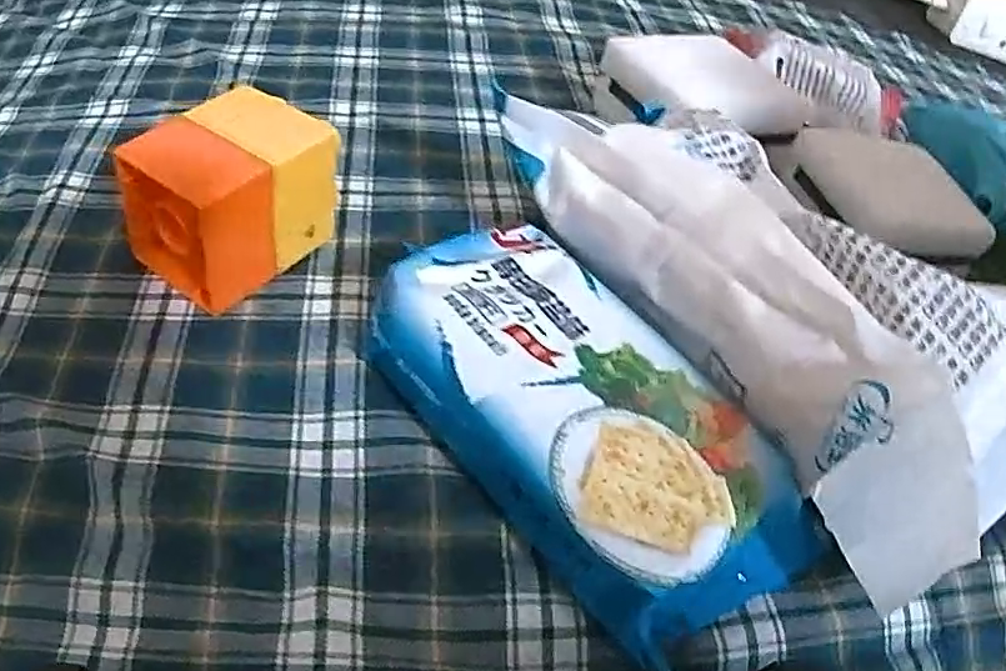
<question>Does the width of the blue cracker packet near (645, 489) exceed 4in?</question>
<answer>nope</answer>
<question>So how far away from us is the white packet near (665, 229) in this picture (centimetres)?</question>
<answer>13.9cm</answer>
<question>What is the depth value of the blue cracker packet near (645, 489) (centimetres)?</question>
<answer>11.9cm</answer>
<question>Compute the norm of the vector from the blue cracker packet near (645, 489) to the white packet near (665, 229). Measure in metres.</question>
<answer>0.053m</answer>
